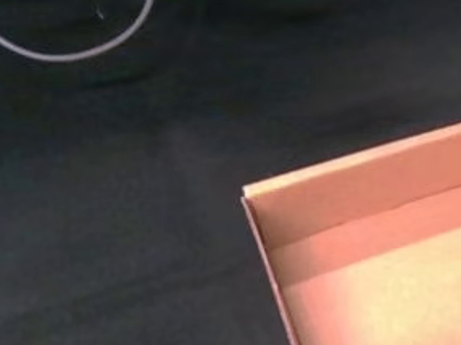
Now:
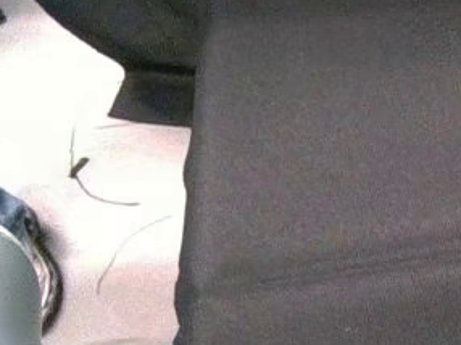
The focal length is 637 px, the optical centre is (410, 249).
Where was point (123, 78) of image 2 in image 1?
out of view
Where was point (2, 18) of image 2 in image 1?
out of view
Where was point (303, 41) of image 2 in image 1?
out of view
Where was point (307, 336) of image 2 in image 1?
out of view
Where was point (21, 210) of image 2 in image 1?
out of view
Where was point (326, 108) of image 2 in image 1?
out of view
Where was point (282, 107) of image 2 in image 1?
out of view
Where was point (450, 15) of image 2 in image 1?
out of view
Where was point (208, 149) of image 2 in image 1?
out of view
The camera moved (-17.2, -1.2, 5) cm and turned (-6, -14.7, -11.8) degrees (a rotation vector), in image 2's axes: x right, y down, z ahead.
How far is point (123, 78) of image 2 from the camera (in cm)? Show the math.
Same point in image 1: out of view, so can't triangulate
Depth by eye ≈ 124.7 cm
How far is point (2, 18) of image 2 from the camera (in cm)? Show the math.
Same point in image 1: out of view, so can't triangulate
Depth by eye ≈ 135.0 cm
